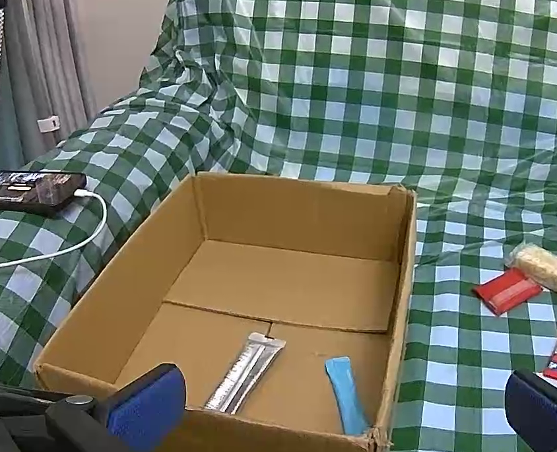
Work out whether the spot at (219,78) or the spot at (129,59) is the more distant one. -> the spot at (129,59)
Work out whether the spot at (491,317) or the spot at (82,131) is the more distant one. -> the spot at (82,131)
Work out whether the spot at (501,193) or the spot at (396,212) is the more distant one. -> the spot at (501,193)
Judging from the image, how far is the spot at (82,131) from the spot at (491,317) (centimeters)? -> 61.1 centimetres
